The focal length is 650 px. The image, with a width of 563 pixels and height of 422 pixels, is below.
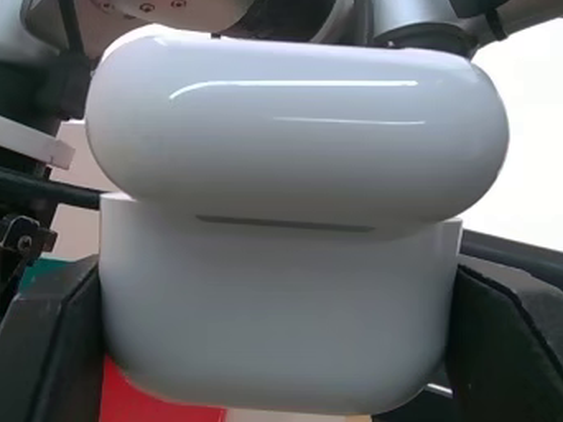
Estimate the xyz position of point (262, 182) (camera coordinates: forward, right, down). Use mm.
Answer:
(75, -2, -3)

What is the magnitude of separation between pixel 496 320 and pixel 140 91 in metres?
0.05

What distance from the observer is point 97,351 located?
0.09 meters

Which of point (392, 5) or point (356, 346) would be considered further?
point (392, 5)

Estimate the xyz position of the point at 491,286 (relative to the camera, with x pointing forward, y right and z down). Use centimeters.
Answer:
(8.5, 2.7, 1.0)

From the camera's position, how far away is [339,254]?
0.280ft

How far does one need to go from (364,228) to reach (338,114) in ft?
0.05

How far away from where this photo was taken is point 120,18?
249mm

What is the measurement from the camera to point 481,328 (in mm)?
85

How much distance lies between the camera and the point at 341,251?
85mm

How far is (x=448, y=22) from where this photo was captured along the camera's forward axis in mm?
306

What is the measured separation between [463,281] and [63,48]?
0.654 ft

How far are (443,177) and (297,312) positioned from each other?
2.6 cm

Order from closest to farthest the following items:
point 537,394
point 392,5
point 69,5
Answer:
1. point 537,394
2. point 69,5
3. point 392,5

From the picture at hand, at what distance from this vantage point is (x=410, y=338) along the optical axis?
3.46 inches

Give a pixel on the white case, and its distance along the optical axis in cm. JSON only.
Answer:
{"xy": [282, 241], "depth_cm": 8.4}

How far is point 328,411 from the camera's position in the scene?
0.297 feet

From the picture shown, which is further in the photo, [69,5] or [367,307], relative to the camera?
[69,5]
